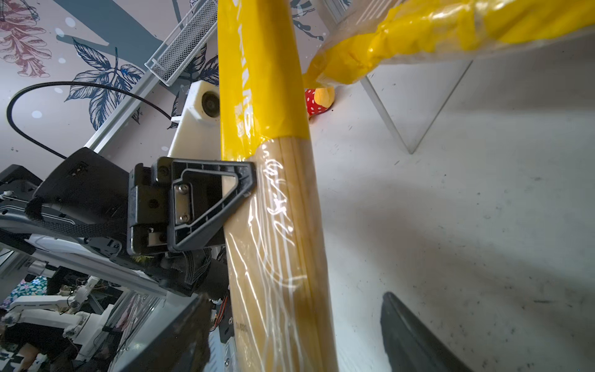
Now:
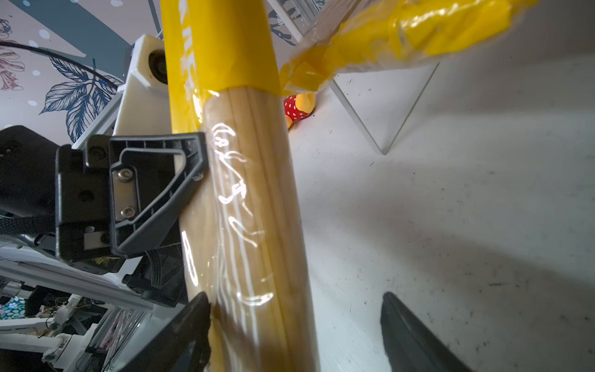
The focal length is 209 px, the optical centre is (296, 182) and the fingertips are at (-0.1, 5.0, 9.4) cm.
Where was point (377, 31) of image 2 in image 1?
[442, 15]
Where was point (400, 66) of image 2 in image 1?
[463, 57]
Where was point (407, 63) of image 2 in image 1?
[474, 52]
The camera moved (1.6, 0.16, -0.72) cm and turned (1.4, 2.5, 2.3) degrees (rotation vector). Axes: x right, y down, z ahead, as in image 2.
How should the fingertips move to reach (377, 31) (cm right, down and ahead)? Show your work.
Same point in image 1: (442, 15)
Lens distortion: small
Corrected for the turn = (442, 15) rotated by (-1.4, -2.5, -2.3) degrees = (420, 22)
Shift in x = 420 - 377 = 43 px
Pixels from centre = 420 - 296 = 124 px
Depth = (focal length · move right - pixels from centre · move ahead) / shift = (209 · 1.6 - 124 · (-0.72)) / 43 = (334.4 - (-89.28)) / 43 = 423.68 / 43 = 9.9 cm
Right of the camera ≈ 3.8 cm
Down from the camera ≈ -6.7 cm
From the fingertips = (right, down, depth) - fingertips = (3.8, -6.7, 9.9) - (-0.1, 5.0, 9.4) = (3.9, -11.7, 0.5) cm
Would the fingertips close on that exact spot? no
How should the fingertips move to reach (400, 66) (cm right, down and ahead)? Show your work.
Same point in image 1: (463, 57)
Lens distortion: small
Corrected for the turn = (463, 57) rotated by (-1.4, -2.5, -2.3) degrees = (442, 62)
Shift in x = 442 - 400 = 42 px
Pixels from centre = 442 - 296 = 146 px
Depth = (focal length · move right - pixels from centre · move ahead) / shift = (209 · 1.6 - 146 · (-0.72)) / 42 = (334.4 - (-105.12)) / 42 = 439.52 / 42 = 10.5 cm
Right of the camera ≈ 5.2 cm
Down from the camera ≈ -5.5 cm
From the fingertips = (right, down, depth) - fingertips = (5.2, -5.5, 10.5) - (-0.1, 5.0, 9.4) = (5.3, -10.5, 1.1) cm
Would the fingertips close on that exact spot? no
